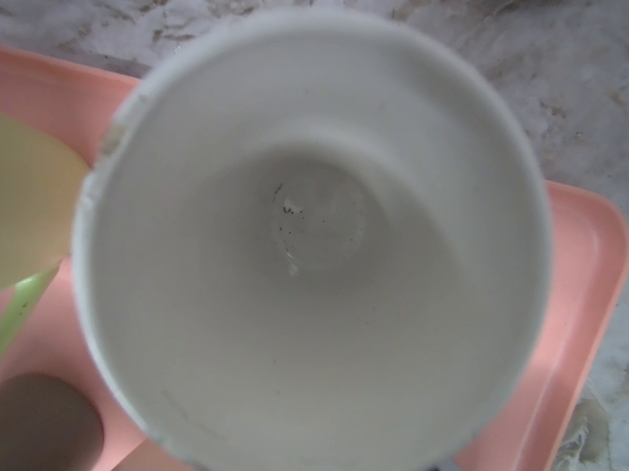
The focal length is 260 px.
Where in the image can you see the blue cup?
(308, 244)

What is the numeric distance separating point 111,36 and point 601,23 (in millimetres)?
252

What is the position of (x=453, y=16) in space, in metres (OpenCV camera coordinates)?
(0.071, -0.105, 0.132)

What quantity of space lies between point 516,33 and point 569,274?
4.98 inches

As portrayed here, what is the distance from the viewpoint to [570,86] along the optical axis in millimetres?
135

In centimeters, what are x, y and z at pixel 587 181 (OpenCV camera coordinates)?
(15.2, -2.8, 14.2)

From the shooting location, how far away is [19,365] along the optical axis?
0.550ft

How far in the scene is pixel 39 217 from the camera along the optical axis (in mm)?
112

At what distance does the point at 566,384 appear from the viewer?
15.0cm

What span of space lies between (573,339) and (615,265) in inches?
1.77

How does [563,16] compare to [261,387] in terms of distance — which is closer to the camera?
[261,387]

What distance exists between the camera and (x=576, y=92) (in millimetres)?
135

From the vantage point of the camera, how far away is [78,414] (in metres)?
0.161

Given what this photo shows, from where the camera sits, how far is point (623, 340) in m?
0.156

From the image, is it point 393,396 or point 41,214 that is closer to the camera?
point 393,396

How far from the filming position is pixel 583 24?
0.130 metres

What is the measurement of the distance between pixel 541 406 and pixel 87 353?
0.914 ft

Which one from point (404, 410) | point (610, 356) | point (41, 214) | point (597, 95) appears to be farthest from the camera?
point (610, 356)
